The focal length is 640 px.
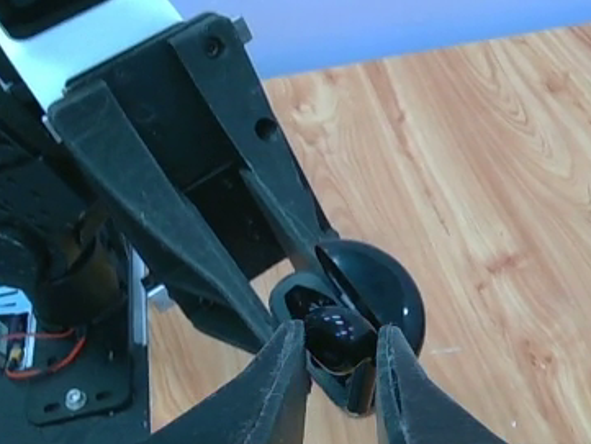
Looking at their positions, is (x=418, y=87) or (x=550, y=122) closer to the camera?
(x=550, y=122)

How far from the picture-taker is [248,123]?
226 mm

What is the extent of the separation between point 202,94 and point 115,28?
0.120 feet

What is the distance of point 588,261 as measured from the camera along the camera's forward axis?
1.598ft

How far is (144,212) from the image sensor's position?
0.712 feet

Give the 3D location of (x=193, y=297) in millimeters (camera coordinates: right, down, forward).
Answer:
(-39, 29, 253)

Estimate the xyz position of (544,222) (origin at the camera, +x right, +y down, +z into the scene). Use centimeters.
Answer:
(21.1, 0.0, 52.2)

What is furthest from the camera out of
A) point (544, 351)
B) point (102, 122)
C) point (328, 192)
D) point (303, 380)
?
point (328, 192)

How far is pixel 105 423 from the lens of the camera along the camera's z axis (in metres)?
0.442

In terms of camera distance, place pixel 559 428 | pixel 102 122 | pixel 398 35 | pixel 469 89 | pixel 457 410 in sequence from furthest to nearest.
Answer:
pixel 398 35, pixel 469 89, pixel 559 428, pixel 102 122, pixel 457 410

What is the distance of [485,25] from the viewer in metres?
0.751

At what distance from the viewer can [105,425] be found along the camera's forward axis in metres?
0.441

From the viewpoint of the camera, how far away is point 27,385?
0.470 m

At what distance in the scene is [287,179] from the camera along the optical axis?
222 mm

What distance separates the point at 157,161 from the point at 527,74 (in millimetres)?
546

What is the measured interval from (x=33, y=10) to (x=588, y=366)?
0.392m

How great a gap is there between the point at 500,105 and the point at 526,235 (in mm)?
182

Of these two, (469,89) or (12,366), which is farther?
(469,89)

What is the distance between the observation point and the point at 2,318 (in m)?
0.522

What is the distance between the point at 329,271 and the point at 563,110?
520 millimetres

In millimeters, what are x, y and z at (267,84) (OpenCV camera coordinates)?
(-28, -149, 711)

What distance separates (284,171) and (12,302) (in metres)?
0.391

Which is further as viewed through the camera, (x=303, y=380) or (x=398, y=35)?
(x=398, y=35)
